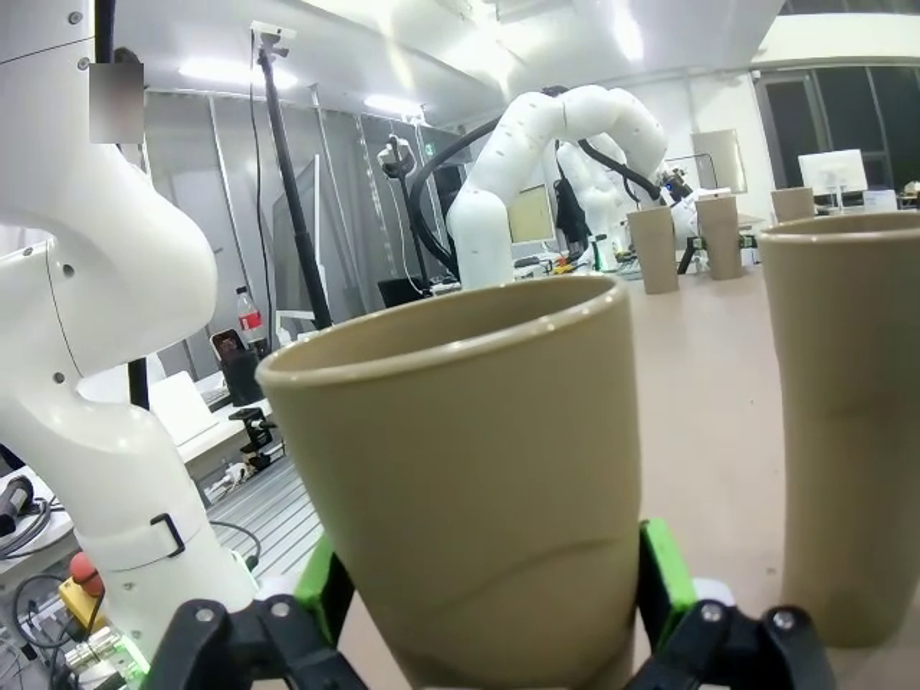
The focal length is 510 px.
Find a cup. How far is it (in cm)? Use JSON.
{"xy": [470, 475], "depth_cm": 7.6}
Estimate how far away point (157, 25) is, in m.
2.035
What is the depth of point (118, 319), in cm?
30.5
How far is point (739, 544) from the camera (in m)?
0.230
